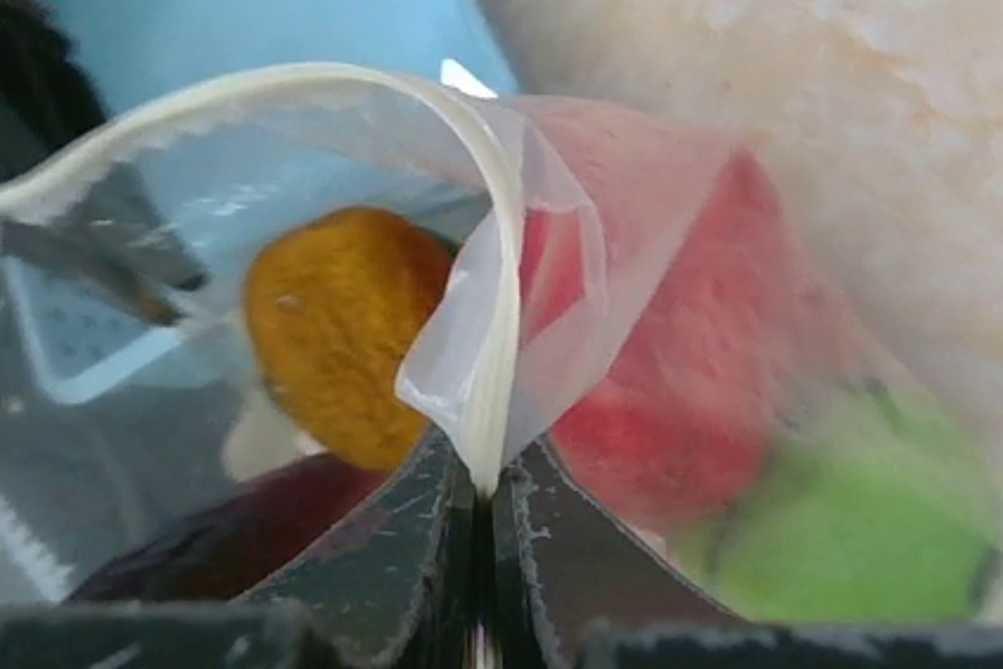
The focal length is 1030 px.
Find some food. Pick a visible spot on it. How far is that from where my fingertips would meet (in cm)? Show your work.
Where the fingertips would meet: at (488, 407), depth: about 14.9 cm
Food: at (342, 288), depth: about 23.9 cm
Ahead = object depth - fingertip depth = 23.9 - 14.9 = 9.0 cm
Right of the fingertips: about -3.6 cm
Down from the fingertips: about -1.5 cm
Distance = sqrt(ahead^2 + right^2 + down^2) = sqrt(9.0^2 + (-3.6)^2 + (-1.5)^2) = 9.8 cm
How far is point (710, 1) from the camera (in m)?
0.40
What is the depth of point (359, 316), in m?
0.24
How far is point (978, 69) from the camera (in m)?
0.36
